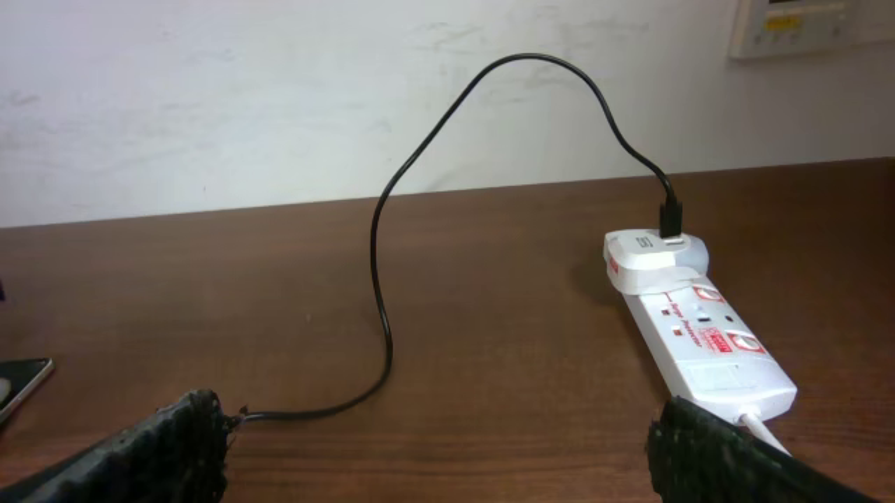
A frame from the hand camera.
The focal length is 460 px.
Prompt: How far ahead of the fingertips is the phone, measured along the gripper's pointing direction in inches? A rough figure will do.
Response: about 9 inches

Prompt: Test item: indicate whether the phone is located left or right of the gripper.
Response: left

